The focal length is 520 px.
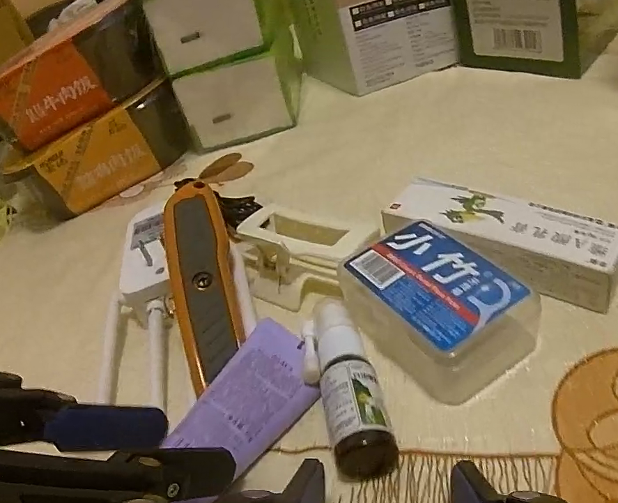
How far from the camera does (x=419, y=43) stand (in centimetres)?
48.8

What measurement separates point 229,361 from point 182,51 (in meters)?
0.316

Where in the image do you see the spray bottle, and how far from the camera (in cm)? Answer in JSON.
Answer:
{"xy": [352, 398], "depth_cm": 18.9}

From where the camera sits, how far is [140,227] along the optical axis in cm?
33.4

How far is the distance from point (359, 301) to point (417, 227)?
46 mm

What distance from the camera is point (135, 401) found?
0.839 feet

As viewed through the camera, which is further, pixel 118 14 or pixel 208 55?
pixel 208 55

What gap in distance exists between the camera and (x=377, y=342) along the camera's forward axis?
9.30 inches

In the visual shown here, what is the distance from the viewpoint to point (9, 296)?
16.22 inches

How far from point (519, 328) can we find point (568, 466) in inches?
2.36

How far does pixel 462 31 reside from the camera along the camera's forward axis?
0.480 meters

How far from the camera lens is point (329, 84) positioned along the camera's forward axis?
1.791ft

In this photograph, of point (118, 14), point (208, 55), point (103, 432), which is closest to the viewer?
point (103, 432)

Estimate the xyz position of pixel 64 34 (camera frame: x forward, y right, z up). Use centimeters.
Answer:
(39.4, -21.7, 19.6)

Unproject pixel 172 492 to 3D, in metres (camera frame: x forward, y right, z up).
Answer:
(0.144, -0.044, -0.072)

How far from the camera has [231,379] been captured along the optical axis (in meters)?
0.217

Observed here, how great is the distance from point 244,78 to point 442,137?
18.3cm

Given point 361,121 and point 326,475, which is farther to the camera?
point 361,121
